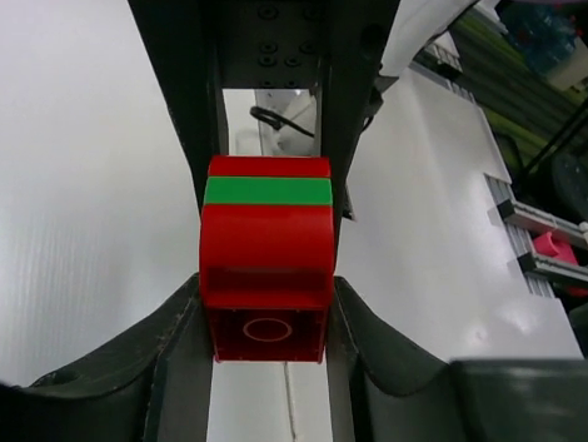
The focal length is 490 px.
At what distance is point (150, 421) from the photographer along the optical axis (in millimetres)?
75

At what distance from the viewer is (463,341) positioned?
0.630 metres

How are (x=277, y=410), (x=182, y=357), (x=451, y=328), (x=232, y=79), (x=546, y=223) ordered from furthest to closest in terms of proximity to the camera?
(x=546, y=223), (x=451, y=328), (x=277, y=410), (x=232, y=79), (x=182, y=357)

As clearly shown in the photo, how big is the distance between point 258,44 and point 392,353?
0.126m

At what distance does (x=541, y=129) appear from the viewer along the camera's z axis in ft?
12.187

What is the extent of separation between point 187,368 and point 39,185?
14.19 inches

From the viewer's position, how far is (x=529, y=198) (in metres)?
1.376

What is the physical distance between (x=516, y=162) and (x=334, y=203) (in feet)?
10.357

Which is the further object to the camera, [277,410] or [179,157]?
[179,157]

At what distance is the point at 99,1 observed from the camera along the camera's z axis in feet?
1.796

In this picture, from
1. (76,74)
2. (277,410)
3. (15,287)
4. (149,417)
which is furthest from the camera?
(76,74)

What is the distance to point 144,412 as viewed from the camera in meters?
0.073

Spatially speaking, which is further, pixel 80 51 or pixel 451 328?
pixel 451 328

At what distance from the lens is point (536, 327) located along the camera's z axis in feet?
2.496

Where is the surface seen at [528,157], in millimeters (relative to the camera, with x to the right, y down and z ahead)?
(1553, -422, 3235)

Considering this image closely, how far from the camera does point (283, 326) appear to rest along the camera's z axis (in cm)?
13.7

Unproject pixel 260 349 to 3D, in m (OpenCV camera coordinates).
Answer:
(-0.010, 0.038, 0.145)

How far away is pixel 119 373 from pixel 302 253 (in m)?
0.055

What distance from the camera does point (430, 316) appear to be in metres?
0.618

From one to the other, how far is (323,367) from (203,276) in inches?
15.20

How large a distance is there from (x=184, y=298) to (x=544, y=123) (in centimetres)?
430.9

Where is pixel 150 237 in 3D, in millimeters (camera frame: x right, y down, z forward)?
(-128, 15, 439)

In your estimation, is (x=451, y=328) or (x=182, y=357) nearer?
(x=182, y=357)
